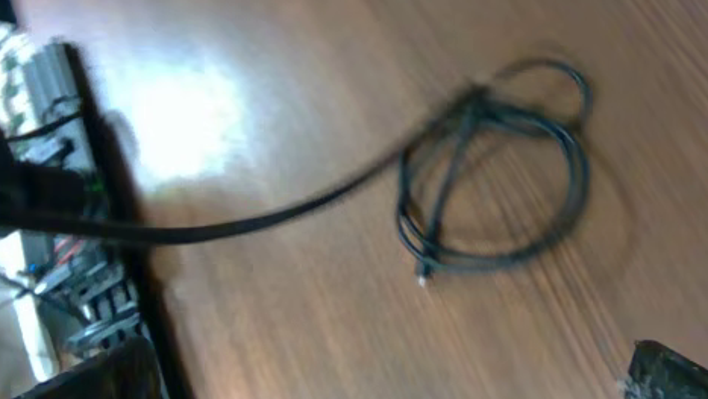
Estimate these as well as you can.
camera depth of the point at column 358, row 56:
44.5cm.
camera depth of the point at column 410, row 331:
39.2cm.
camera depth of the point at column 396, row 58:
42.9cm.
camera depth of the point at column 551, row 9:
38.1cm.
